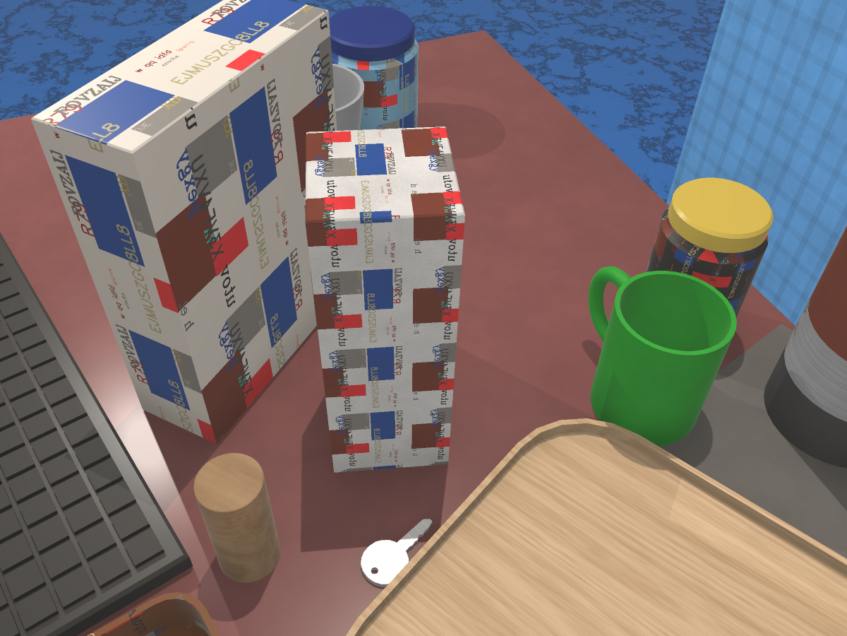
What's nearer the camera in this picture, the jar at <380, 63> or the mug at <650, 372>? The mug.
What's nearer the camera in this picture, the box at <200, 201> or the spot at pixel <312, 498>? The box at <200, 201>.
What's nearer the camera in this picture, the key at <390, 555> or the spot at pixel <373, 101>? The key at <390, 555>.
What's nearer the camera in this picture, the spot at pixel <300, 319> or the spot at pixel <461, 576>? The spot at pixel <461, 576>.
What's nearer the camera in this picture, the spot at pixel <140, 47> or the spot at pixel <290, 240>? The spot at pixel <290, 240>.
the depth at the spot at pixel <76, 234>? 403 mm.
